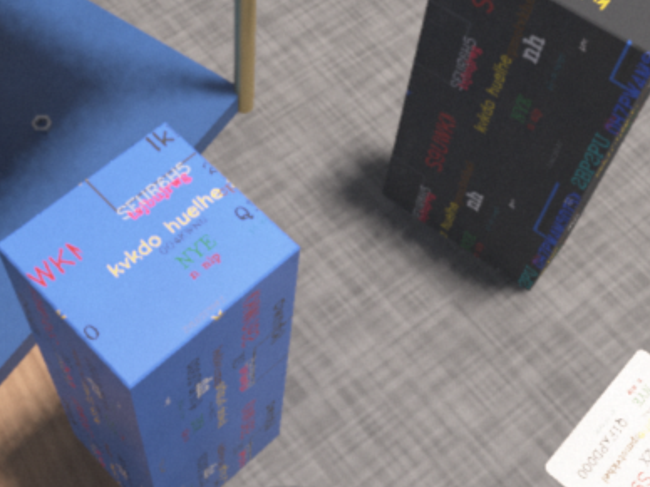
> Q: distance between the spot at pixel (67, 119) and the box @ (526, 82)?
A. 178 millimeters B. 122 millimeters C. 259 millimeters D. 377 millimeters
C
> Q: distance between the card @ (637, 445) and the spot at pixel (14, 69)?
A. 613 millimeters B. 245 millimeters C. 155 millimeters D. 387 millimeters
D
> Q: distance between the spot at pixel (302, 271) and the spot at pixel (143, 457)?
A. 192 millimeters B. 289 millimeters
A
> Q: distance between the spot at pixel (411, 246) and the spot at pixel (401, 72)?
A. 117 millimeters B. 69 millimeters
A
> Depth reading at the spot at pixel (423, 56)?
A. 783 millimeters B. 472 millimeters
B
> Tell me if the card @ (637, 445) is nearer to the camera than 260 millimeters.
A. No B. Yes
A
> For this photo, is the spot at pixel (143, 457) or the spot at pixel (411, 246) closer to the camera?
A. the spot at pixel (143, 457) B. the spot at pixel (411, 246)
A
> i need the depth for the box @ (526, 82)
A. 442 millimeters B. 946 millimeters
A
